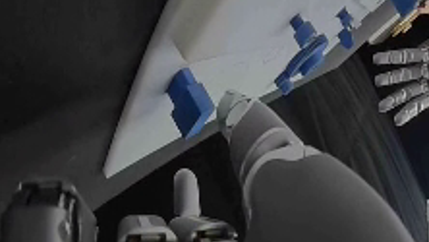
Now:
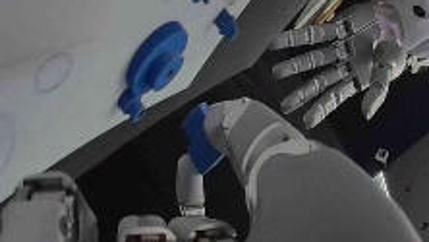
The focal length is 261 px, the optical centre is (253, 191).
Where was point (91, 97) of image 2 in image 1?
[271, 73]
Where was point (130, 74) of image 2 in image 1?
[293, 64]
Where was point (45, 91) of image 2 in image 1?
[264, 63]
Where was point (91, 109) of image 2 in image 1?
[266, 81]
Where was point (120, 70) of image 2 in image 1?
[289, 60]
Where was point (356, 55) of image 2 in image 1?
out of view
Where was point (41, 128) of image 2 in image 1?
[247, 85]
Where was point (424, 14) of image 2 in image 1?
out of view
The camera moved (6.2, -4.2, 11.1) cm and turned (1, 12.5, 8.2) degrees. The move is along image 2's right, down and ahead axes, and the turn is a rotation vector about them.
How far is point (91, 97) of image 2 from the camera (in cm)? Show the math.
Match in image 1: (271, 73)
Lens distortion: too large to triangulate
Estimated depth ≈ 16.3 cm
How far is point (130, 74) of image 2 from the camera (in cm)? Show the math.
Match in image 1: (293, 64)
Lens distortion: too large to triangulate
Estimated depth ≈ 18.3 cm
